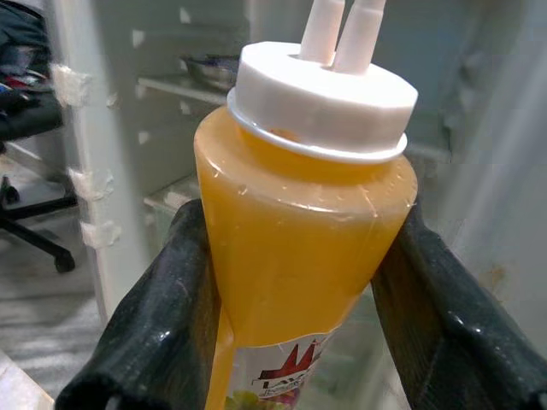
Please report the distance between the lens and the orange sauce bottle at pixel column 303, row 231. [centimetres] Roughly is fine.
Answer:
Looks like 6 centimeters.
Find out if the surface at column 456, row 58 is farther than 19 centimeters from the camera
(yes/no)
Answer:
Yes
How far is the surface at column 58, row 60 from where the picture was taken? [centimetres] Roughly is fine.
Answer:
Maybe 37 centimeters.
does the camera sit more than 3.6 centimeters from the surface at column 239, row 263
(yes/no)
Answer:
Yes
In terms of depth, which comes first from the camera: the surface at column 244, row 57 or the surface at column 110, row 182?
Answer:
The nearer one is the surface at column 244, row 57.
